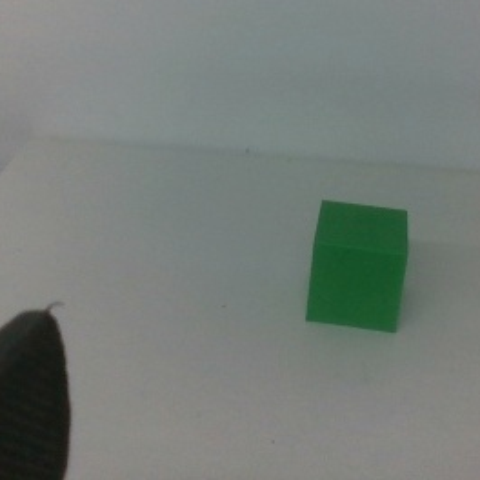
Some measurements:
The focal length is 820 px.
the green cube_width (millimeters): 48
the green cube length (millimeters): 69
